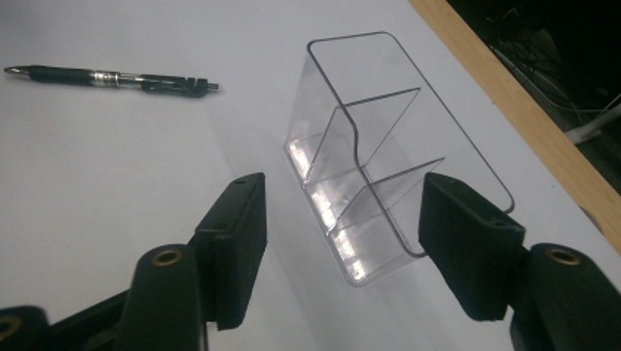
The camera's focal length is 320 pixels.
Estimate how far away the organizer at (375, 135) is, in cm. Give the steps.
Physical size ≈ 11.4 cm
Edge pixels: (300, 184), (446, 107)
Size in the image = sqrt((446 - 300)^2 + (184 - 107)^2) = 165 px
Distance = focal length * physical size / size in the image = 320 * 11.4 / 165 = 22.1 cm
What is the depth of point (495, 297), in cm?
7.2
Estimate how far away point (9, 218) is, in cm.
19.2
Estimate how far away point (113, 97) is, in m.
0.25
